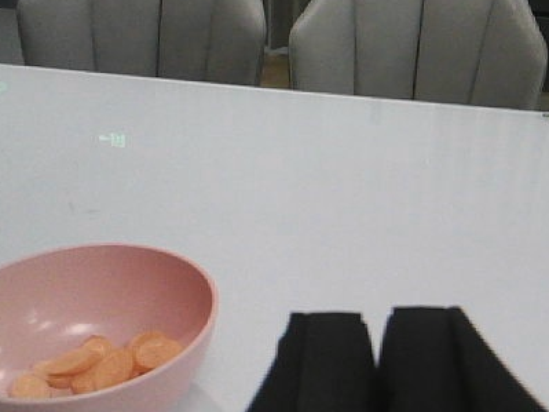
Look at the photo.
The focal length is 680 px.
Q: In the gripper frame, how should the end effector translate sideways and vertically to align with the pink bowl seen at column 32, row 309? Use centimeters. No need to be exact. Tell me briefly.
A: It's 19 cm left and 13 cm down.
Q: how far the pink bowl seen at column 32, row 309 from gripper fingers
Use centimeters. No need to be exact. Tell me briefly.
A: I estimate 32 cm.
